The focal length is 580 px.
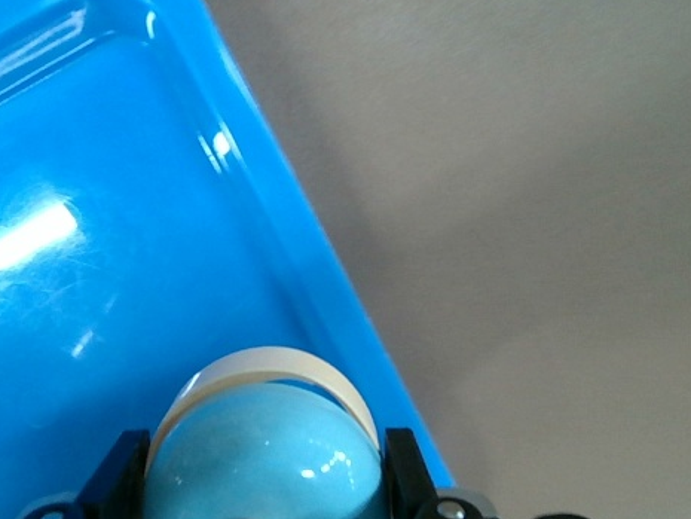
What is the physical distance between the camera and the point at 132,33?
0.193m

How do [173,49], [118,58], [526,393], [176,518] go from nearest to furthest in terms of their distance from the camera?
[176,518], [173,49], [118,58], [526,393]

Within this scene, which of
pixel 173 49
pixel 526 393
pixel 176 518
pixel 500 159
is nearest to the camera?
pixel 176 518

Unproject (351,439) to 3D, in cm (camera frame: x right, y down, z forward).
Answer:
(0.1, 3.9, 12.7)

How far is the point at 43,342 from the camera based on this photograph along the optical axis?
21.8 cm

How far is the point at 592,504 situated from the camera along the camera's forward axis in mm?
255

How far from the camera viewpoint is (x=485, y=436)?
245 mm

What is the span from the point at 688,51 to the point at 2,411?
0.299 meters

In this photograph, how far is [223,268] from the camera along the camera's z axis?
21.8 centimetres

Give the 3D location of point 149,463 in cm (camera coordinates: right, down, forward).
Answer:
(-4.8, 5.0, 13.8)

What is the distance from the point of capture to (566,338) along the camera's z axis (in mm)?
238

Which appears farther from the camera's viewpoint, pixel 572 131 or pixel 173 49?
pixel 572 131

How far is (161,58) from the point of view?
0.200m

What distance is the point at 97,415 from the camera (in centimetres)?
22.7

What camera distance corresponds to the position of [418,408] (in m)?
0.240

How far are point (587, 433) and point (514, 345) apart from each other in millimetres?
51

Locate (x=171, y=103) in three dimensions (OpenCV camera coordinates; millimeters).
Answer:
(-63, -57, 204)

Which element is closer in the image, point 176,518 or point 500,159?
point 176,518

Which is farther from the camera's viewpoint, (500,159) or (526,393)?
(526,393)

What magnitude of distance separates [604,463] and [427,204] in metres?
0.135

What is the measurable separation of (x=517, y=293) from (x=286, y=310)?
9.2cm

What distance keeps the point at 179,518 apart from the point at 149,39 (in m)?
0.155

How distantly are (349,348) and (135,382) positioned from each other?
9.1 centimetres
